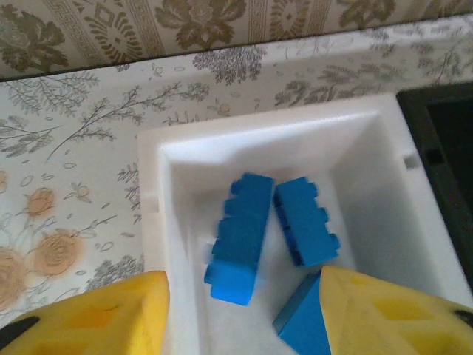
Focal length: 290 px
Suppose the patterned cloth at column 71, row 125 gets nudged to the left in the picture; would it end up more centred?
No

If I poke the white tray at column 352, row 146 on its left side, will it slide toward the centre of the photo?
No

